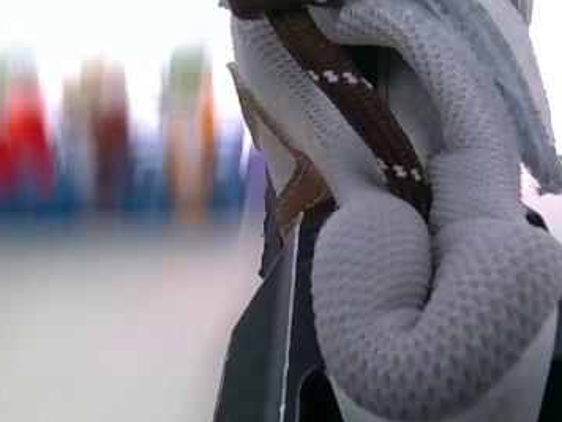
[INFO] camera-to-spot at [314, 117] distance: 7.2 cm.
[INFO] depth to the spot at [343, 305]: 5.9 cm.
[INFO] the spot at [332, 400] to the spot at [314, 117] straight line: 3.2 cm.
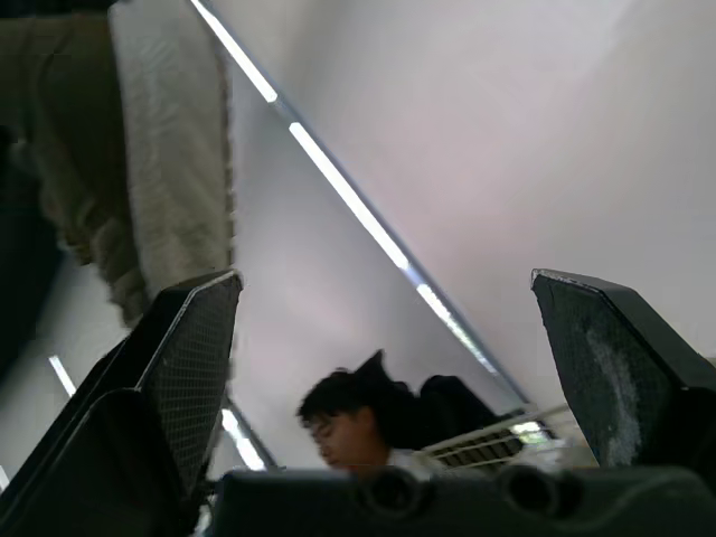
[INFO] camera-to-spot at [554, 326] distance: 9.5 cm.
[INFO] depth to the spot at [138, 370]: 6.3 cm.
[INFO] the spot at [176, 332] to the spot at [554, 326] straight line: 7.7 cm.
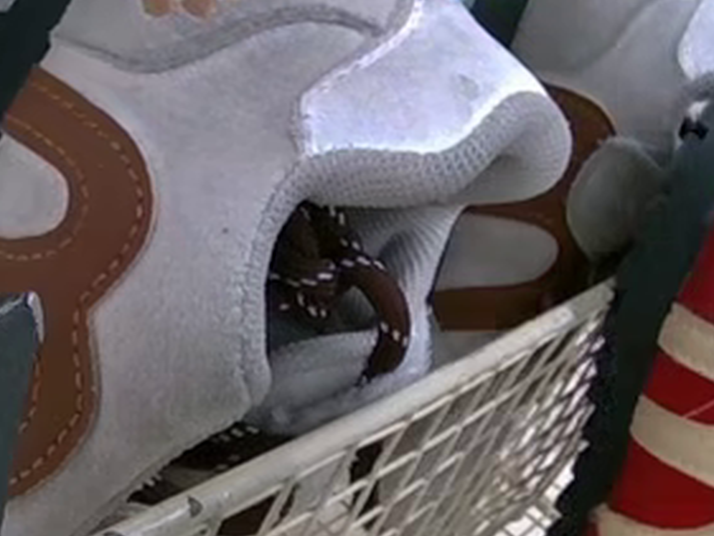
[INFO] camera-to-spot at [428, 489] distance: 18.9 cm.
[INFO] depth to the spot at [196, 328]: 12.1 cm.
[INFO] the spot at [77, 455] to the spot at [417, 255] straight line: 5.6 cm.
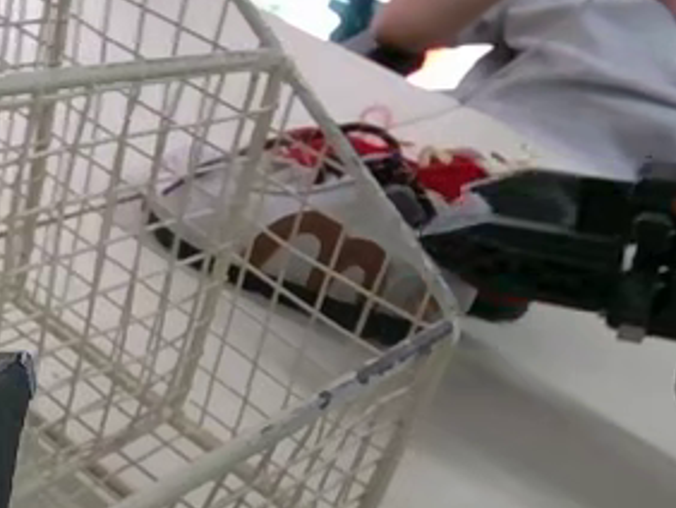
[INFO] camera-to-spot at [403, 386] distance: 22.9 cm.
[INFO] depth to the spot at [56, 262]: 30.6 cm.
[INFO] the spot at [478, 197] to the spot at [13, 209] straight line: 18.0 cm.
